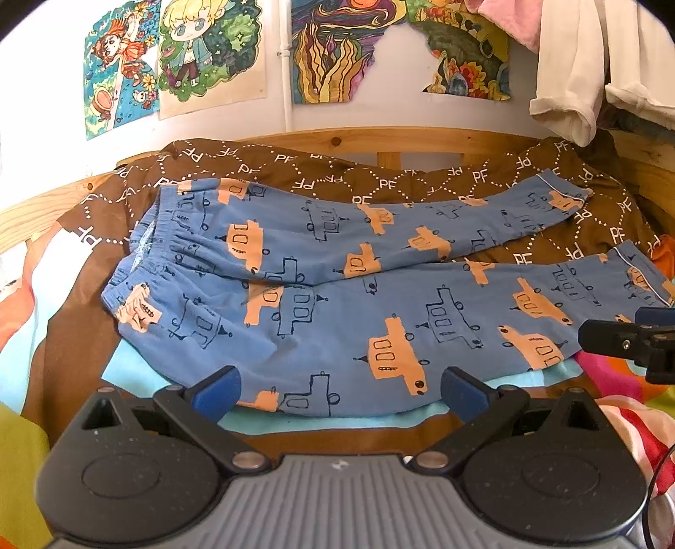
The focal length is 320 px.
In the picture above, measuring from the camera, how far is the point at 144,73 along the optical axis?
0.483 m

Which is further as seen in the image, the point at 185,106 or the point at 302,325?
the point at 185,106

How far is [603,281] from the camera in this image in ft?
1.001

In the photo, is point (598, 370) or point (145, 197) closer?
point (598, 370)

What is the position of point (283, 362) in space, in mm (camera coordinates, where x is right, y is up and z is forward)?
(-51, -59, 262)

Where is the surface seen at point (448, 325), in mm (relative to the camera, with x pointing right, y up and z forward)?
(106, -32, 300)

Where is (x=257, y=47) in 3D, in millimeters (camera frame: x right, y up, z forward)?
(-183, 531, 505)

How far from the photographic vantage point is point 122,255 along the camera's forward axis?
26.4 centimetres

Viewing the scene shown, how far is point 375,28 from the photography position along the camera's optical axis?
0.505 m

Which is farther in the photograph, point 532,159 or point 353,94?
point 353,94

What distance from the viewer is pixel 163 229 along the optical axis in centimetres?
30.4

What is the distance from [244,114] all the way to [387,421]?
2.135 feet

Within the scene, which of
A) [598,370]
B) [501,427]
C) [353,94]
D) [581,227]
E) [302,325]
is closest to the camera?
[501,427]

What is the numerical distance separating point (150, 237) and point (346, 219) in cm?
25.5

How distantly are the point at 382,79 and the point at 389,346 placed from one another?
0.592m

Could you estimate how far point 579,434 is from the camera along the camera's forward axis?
55 millimetres

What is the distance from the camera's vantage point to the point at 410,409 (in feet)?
0.697

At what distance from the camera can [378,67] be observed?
55.2 centimetres

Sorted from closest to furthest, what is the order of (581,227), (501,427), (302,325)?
(501,427) < (302,325) < (581,227)

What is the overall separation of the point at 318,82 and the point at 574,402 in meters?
0.697

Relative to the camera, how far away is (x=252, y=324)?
0.297 metres

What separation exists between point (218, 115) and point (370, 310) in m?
0.565

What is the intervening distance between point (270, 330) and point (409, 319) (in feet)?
0.454
